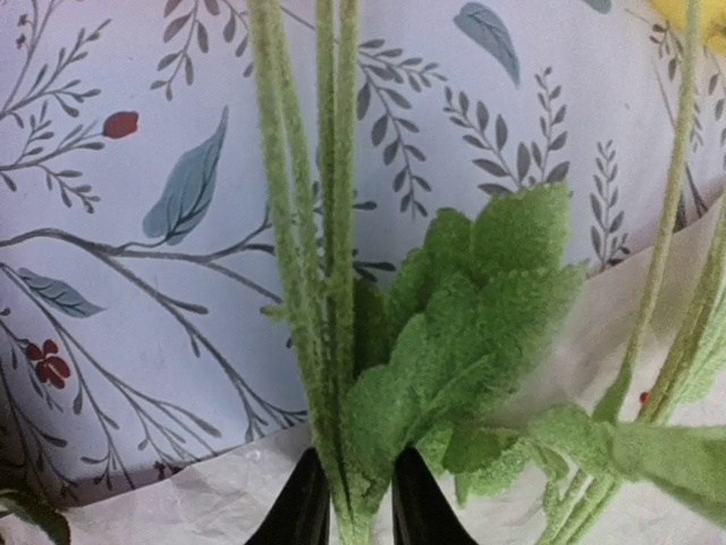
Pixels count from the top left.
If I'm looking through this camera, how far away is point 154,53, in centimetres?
7 centimetres.
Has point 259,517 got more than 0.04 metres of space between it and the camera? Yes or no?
Yes
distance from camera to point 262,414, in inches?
Around 4 inches.
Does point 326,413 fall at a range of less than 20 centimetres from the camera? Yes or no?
Yes
